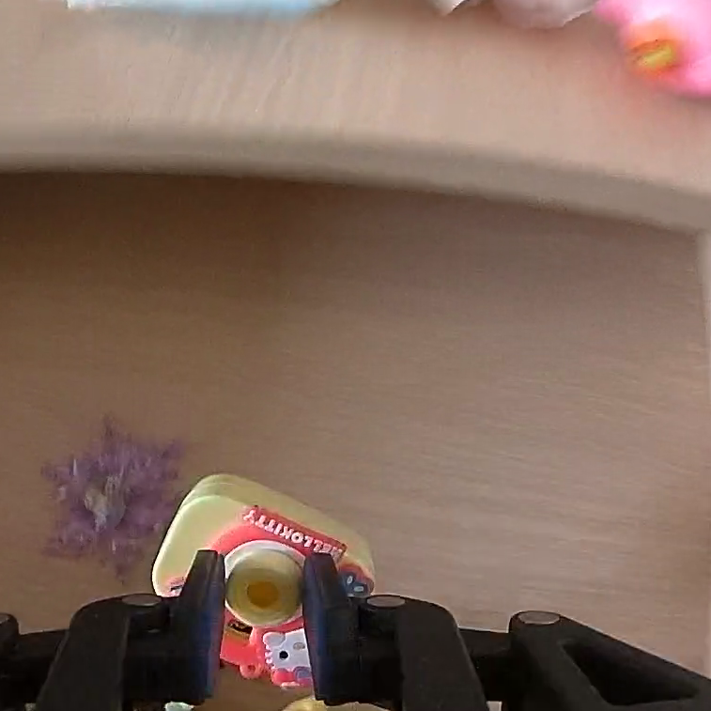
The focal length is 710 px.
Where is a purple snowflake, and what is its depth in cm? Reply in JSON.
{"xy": [116, 491], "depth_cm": 28.7}
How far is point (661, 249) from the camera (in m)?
0.288
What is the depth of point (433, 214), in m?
0.312
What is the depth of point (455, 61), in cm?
19.4
